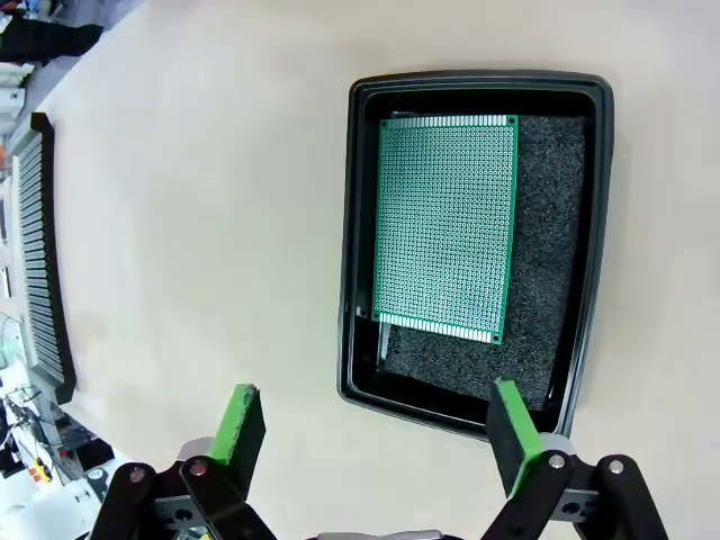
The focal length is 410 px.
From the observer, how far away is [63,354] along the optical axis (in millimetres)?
533

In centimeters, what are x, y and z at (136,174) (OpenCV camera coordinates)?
(-23.7, -10.9, 37.1)

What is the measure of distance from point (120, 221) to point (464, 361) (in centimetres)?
39.0

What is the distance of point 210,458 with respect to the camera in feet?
0.303

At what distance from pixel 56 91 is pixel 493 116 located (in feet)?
2.263

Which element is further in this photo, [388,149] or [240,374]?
[240,374]

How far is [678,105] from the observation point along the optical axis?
5.94 inches

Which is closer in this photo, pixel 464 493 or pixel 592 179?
pixel 592 179

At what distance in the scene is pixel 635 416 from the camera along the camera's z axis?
0.185 metres

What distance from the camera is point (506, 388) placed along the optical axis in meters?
0.122

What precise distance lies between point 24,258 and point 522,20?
33.29 inches

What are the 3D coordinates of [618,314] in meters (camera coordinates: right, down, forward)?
(0.136, 0.019, 0.186)

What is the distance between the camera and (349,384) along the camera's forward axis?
0.242 meters

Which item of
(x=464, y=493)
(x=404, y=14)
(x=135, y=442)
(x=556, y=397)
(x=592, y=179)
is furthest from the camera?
(x=135, y=442)

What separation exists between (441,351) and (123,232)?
36.9 cm

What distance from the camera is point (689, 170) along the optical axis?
0.155 meters

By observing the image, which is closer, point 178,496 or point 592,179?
point 178,496

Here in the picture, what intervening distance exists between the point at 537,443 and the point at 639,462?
0.163 m

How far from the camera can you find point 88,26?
2.061 metres

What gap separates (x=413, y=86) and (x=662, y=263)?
0.527 feet

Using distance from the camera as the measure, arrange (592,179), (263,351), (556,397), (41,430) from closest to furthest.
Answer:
1. (592,179)
2. (556,397)
3. (263,351)
4. (41,430)

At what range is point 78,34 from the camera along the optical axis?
211.5 centimetres

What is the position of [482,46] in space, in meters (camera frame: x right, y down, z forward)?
(0.068, -0.132, 0.198)
